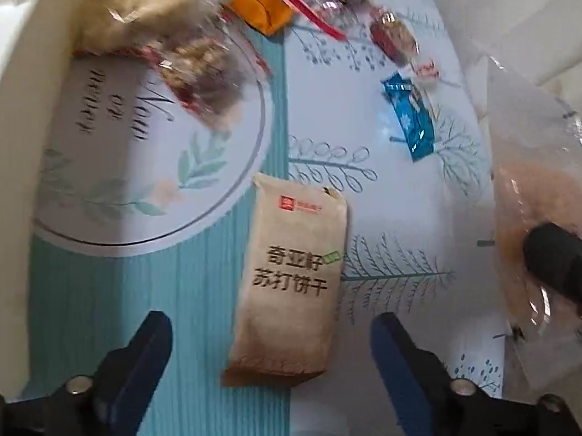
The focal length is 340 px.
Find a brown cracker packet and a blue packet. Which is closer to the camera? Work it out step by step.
Brown cracker packet: pixel (289, 293), depth ≈ 20.5 cm
Blue packet: pixel (408, 122), depth ≈ 24.8 cm
Compare the depths: 20.5 < 24.8
Closer: brown cracker packet
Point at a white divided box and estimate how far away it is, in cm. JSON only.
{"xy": [10, 166], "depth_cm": 12.7}
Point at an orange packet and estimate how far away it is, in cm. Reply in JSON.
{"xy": [262, 5], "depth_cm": 21.9}
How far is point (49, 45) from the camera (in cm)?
14.1
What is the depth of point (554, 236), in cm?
7.7
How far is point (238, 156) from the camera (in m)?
0.218
